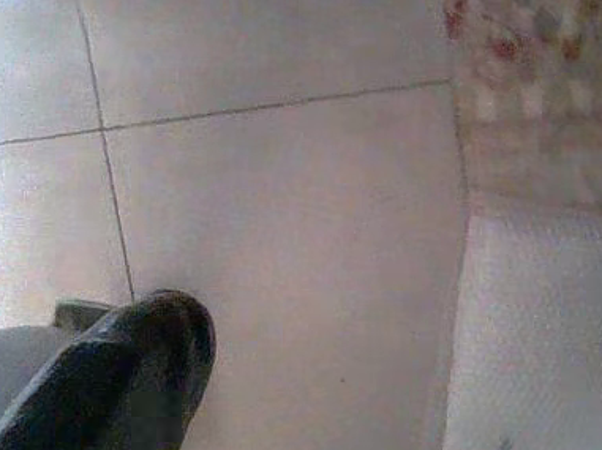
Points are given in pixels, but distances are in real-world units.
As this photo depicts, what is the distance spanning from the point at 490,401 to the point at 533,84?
0.341 m

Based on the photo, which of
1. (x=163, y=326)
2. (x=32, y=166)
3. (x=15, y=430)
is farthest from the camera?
(x=32, y=166)

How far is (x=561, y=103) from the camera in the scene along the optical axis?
664mm

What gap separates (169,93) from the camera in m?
0.637

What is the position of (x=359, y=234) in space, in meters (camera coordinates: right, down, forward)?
(0.060, 0.011, 0.652)

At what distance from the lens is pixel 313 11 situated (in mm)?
646

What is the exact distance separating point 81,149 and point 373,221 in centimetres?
29.2

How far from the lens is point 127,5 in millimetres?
633

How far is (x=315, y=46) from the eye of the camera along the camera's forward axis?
0.647m

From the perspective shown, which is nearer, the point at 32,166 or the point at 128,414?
the point at 128,414

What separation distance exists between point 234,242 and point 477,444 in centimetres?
33.7

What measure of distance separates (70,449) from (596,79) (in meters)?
0.715

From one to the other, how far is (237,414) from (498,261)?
1.028 ft

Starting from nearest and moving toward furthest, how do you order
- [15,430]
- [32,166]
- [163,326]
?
1. [15,430]
2. [163,326]
3. [32,166]

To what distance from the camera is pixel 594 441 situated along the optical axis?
26.42 inches

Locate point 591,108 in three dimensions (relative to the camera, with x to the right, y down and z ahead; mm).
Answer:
(312, -125, 666)

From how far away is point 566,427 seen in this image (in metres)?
0.668

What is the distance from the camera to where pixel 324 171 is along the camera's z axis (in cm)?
64.9

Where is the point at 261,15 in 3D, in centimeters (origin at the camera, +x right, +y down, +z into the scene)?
(-3.7, -20.4, 64.2)

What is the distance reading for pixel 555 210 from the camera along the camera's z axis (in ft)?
2.176

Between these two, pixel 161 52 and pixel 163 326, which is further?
pixel 161 52

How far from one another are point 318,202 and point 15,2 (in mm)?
337
